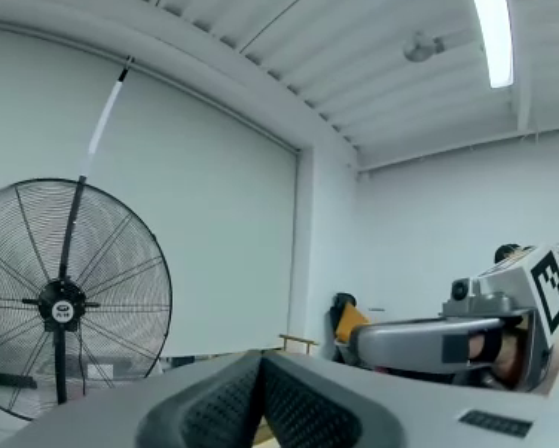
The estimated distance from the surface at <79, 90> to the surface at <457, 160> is 10.5 feet.
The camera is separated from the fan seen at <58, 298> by 1.5 feet.
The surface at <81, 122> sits 3.1 feet from the camera.
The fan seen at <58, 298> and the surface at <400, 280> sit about 8.2 feet from each other.
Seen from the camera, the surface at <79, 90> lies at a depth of 3.1 feet.
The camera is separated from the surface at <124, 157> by 3.7 feet.
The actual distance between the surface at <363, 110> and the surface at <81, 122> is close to 7.3 feet.
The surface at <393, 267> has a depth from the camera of 7.1 feet.
